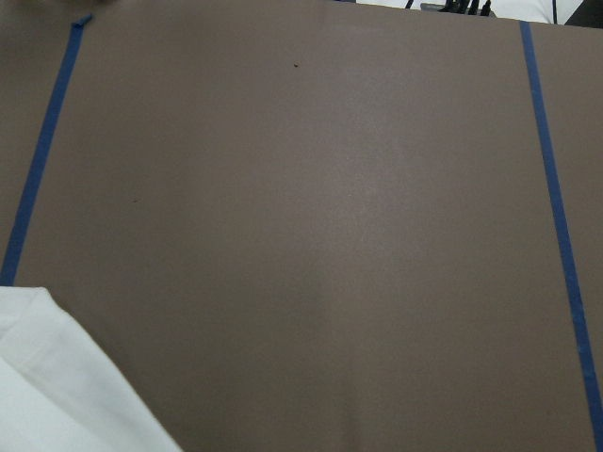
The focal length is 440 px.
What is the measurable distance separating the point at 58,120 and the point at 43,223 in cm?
8.6

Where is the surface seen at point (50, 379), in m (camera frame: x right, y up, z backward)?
(-0.155, -0.095, -0.266)

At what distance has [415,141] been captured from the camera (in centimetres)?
35.7

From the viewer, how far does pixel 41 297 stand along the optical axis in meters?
0.284

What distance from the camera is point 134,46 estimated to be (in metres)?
0.367

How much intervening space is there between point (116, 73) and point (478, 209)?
1.017 ft

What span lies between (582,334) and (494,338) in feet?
0.219

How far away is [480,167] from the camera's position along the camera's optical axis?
354mm

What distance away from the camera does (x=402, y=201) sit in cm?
33.6

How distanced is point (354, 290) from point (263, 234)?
0.076 m

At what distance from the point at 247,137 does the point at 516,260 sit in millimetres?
226

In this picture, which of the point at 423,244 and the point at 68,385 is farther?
the point at 423,244

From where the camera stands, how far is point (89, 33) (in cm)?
36.8

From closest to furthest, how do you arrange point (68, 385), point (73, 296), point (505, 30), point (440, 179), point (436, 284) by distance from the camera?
1. point (68, 385)
2. point (73, 296)
3. point (436, 284)
4. point (440, 179)
5. point (505, 30)

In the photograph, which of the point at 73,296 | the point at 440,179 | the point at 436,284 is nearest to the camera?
the point at 73,296

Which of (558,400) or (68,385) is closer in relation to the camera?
(68,385)

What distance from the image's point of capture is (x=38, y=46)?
1.177ft

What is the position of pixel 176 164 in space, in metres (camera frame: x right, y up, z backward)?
(-0.095, 0.046, -0.329)

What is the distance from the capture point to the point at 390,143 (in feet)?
1.162

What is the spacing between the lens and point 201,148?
1.103ft

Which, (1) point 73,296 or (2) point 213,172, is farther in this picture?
(2) point 213,172

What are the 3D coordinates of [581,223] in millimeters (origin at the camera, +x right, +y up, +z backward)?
(220, 1, -342)

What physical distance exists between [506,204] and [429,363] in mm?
142
